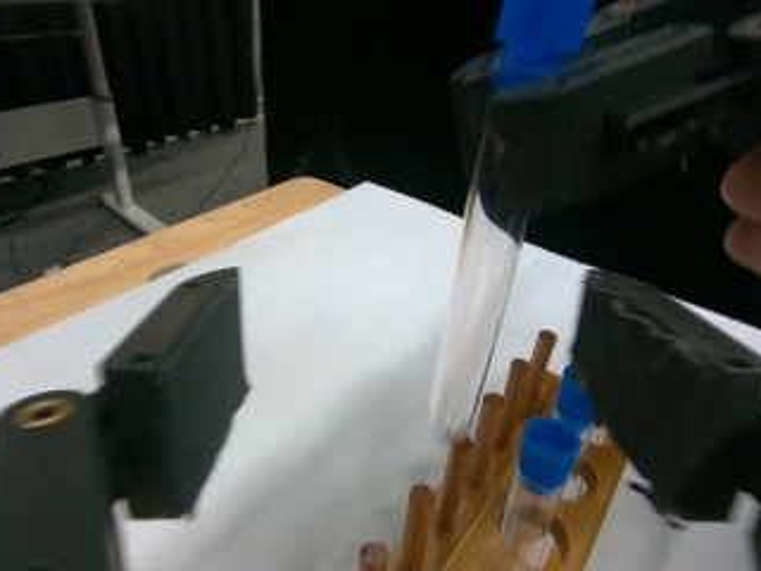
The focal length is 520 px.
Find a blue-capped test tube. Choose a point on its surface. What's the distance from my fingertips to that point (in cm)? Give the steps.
Where the fingertips would meet: at (405, 320), depth ≈ 11.4 cm
Blue-capped test tube: at (552, 446), depth ≈ 15.1 cm
Ahead = object depth - fingertip depth = 15.1 - 11.4 = 3.7 cm
Right of the fingertips ≈ 4.6 cm
Down from the fingertips ≈ 3.9 cm
Distance = √(ahead² + right² + down²) = √(3.7² + 4.6² + 3.9²) = 7.1 cm
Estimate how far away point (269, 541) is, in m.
0.247
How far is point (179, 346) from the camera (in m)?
0.073
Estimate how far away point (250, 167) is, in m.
2.196
